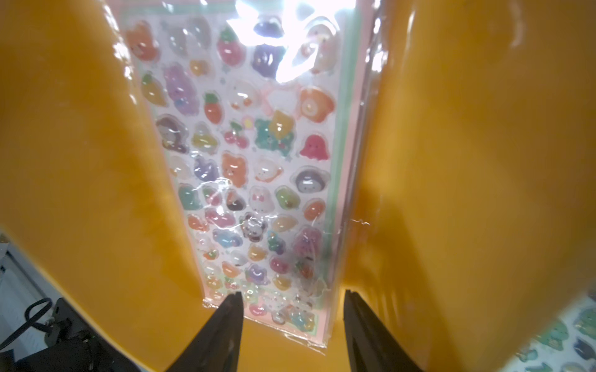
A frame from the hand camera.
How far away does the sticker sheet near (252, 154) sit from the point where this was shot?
9.2 centimeters

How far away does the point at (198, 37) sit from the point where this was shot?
7.3 centimeters

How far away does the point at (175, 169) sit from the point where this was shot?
10.6 centimeters

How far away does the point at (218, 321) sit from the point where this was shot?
7.4 centimeters

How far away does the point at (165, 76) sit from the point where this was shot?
8.2 centimeters

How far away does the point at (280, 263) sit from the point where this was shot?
12.0 centimeters

